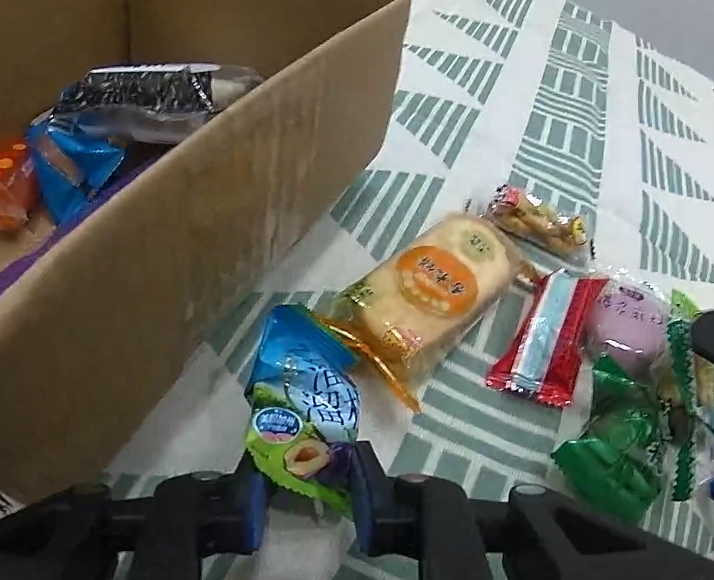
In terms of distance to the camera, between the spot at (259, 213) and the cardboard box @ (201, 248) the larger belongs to the spot at (259, 213).
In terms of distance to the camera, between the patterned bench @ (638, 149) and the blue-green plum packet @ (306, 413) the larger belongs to the patterned bench.
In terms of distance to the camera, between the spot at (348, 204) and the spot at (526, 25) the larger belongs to the spot at (526, 25).
